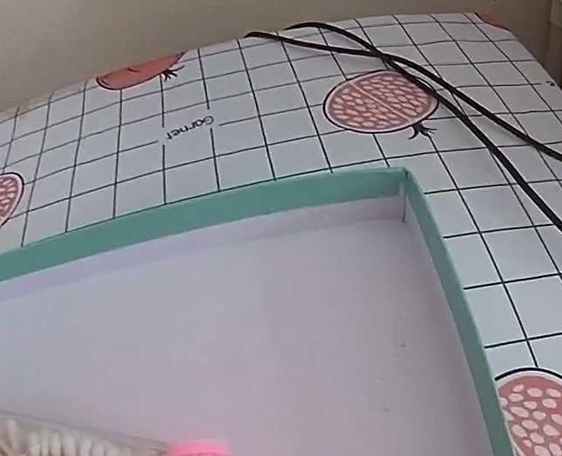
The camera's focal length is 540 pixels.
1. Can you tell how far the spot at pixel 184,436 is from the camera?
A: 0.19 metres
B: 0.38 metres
A: 0.19 metres
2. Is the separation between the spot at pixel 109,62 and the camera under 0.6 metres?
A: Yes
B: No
A: Yes
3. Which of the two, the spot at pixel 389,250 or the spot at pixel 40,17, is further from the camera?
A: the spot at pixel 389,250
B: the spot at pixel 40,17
B: the spot at pixel 40,17
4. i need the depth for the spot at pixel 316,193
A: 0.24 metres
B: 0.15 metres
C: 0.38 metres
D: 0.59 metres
A: 0.24 metres
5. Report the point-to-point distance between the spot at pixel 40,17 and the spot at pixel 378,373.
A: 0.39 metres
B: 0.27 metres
A: 0.39 metres
